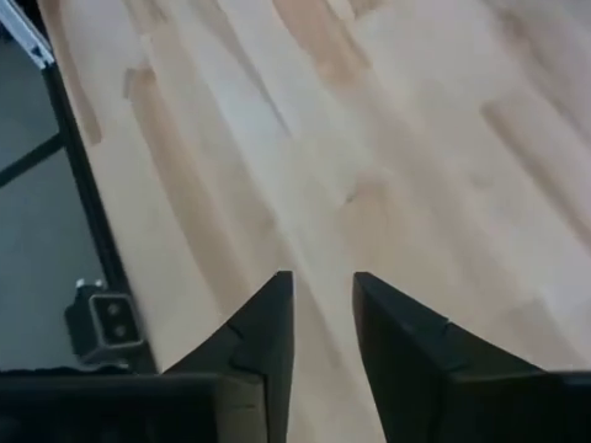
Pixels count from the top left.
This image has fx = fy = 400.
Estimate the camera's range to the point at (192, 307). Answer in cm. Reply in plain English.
Depth: 32.6 cm.
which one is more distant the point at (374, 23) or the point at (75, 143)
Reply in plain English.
My answer is the point at (75, 143).
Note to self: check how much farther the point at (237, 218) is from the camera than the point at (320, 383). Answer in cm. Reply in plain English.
Looks like 4.8 cm.
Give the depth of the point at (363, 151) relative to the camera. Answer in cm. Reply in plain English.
I'd estimate 32.0 cm.
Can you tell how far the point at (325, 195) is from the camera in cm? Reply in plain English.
Maybe 31.9 cm.
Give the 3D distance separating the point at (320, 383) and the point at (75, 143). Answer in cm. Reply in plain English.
They're about 32.9 cm apart.
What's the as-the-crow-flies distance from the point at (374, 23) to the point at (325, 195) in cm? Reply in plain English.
Estimated: 15.9 cm.
